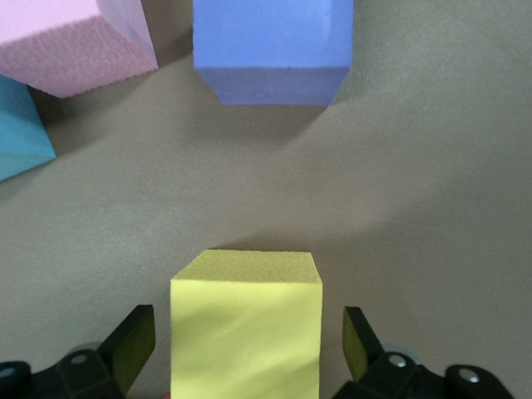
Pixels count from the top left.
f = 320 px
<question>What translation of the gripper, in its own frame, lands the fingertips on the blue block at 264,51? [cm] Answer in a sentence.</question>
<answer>The move that takes the tool tip to the blue block at 264,51, in its own frame, is 0.9 cm to the right, 12.2 cm up and 3.4 cm back.</answer>
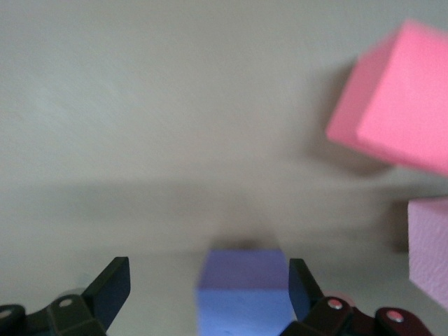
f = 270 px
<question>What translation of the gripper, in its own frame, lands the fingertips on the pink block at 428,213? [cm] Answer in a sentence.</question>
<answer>The move that takes the tool tip to the pink block at 428,213, in its own frame, is 14.3 cm to the right, 3.3 cm up and 1.5 cm forward.</answer>
